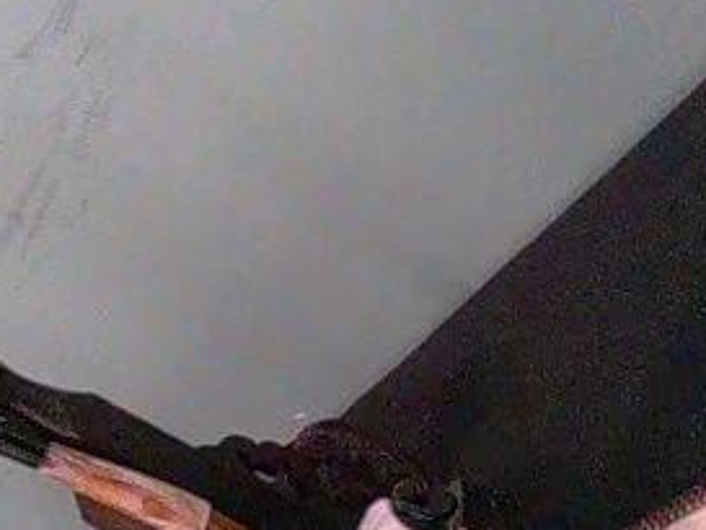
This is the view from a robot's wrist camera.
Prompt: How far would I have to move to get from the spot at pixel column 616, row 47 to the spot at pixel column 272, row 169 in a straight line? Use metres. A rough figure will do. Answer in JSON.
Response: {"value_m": 0.12}

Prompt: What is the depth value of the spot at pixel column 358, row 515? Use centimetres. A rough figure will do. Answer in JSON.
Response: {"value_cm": 26}

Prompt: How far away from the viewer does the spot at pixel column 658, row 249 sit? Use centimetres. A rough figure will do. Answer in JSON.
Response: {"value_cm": 31}

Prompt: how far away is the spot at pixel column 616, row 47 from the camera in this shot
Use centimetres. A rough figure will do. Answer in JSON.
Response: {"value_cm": 34}

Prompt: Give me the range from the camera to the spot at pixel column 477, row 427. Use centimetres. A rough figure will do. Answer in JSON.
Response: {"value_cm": 34}

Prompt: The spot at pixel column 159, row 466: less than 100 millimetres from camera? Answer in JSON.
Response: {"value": false}

